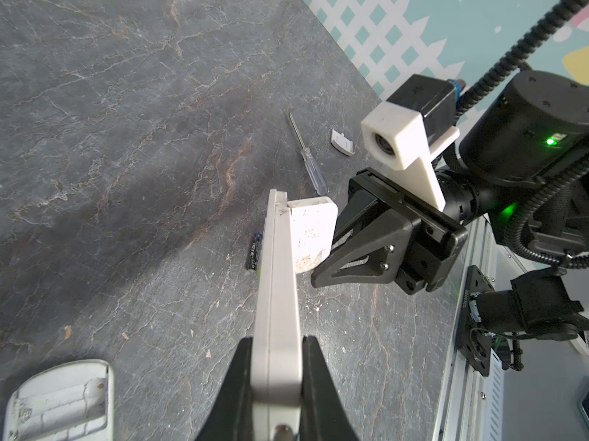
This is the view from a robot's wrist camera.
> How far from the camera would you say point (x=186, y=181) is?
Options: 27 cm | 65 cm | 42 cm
27 cm
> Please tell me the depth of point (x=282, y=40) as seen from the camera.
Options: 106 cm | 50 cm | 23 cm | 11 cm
50 cm
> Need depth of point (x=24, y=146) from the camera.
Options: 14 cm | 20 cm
20 cm
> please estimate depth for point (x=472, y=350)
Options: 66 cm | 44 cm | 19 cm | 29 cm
44 cm
